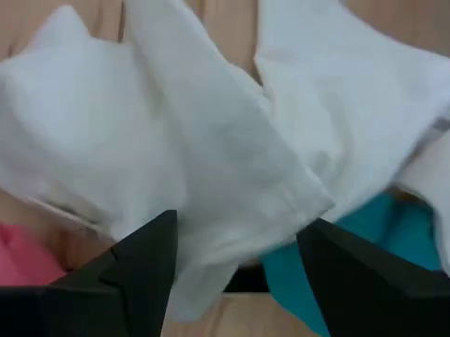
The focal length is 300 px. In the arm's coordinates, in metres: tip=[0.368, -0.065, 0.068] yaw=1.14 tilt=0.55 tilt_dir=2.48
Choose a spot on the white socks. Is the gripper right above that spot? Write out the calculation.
White socks: pixel (188, 160)
Where the gripper would land: (238, 223)
Error right in the picture ≈ -0.018 m
Error up in the picture ≈ 0.023 m
Picture right, in the arm's axes = (cos(yaw), sin(yaw)) = (cos(1.14), sin(1.14)) = (0.418, 0.909)
Picture up, in the arm's axes = (-sin(yaw), cos(yaw)) = (-0.909, 0.418)
Move = error right × picture right + error up × picture up = -0.018 × (0.418, 0.909) + 0.023 × (-0.909, 0.418) = (-0.028, -0.007) m
Goal = tip + move = (0.368, -0.065) + (-0.028, -0.007) = (0.340, -0.072) m
Distance to move = √((-0.028)² + (-0.007)²) = 0.029 m
Lined up (within 0.02 m)? 0.029 ≥ 0.02, so no
